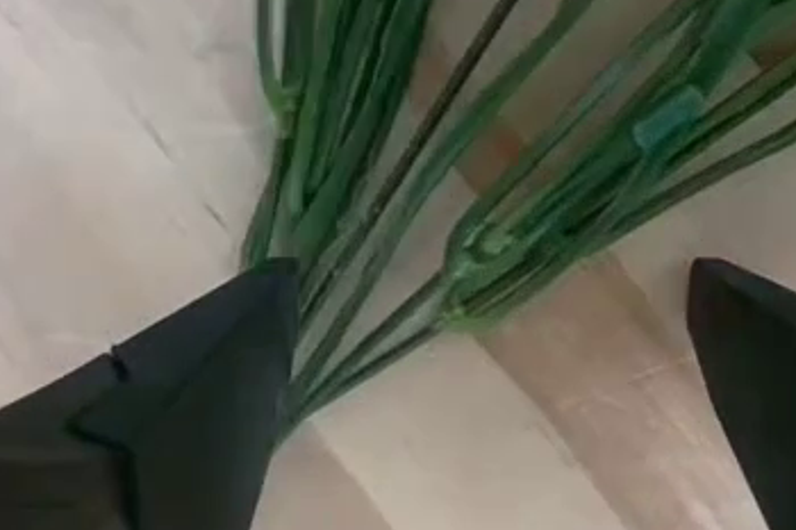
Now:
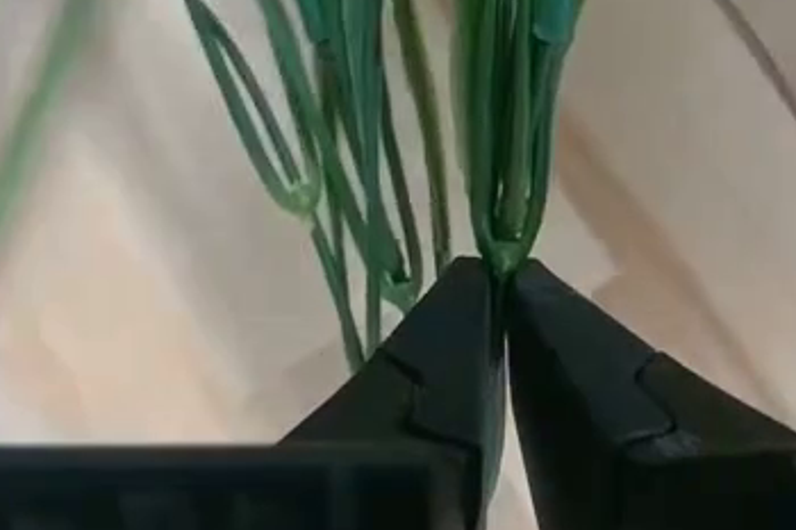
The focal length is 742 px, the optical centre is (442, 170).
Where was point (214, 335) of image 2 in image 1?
[20, 346]
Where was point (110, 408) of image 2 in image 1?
out of view
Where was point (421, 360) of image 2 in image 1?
on the gripper
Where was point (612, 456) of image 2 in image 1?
on the gripper
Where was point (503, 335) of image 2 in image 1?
on the gripper
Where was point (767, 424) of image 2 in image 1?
on the gripper
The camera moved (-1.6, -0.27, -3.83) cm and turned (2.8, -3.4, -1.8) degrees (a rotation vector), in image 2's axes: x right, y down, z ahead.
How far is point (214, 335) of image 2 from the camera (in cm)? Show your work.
Same point in image 1: (20, 346)
Lens distortion: small
With the camera's turn undone = (20, 346) rotated by (-2.8, 3.4, 1.8) degrees = (66, 366)
Shift in x = 66 - 214 = -148 px
Pixels from centre = 66 - 442 = -376 px
Depth = (focal length * move right - pixels from centre * move ahead) / shift = (742 * (-1.6) - (-376) * (-3.83)) / (-148) = (-1187.2 - 1440.08) / (-148) = -2627.28 / (-148) = 17.8 cm
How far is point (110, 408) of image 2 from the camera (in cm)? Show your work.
Same point in image 1: out of view, so can't triangulate
Depth by eye ~ 18.1 cm
